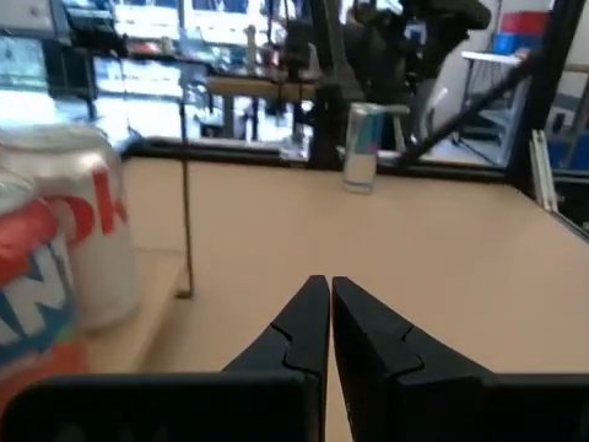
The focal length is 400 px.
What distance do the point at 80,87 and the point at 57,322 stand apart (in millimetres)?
4280

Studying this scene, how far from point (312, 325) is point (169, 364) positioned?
27.7 cm

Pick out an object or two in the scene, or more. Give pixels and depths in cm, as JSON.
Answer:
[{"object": "shelf", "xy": [161, 306], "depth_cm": 29.9}]

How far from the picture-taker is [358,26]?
2.192ft

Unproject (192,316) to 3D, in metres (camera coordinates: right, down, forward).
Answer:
(-0.096, 0.089, 0.371)

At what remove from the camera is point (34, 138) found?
228mm

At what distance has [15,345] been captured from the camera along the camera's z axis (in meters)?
0.153

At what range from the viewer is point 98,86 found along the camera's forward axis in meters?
3.687

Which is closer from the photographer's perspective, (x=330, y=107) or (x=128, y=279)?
(x=128, y=279)

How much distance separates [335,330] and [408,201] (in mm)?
670

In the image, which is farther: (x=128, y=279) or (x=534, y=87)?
(x=534, y=87)

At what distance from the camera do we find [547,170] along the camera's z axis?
0.749m

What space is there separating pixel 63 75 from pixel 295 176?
12.755 ft

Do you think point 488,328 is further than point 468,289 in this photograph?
No

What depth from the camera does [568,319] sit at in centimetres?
43.9

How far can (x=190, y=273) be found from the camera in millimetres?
414

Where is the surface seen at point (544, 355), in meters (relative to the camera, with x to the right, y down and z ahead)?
(0.239, 0.129, 0.378)

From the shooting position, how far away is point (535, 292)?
48.4 centimetres
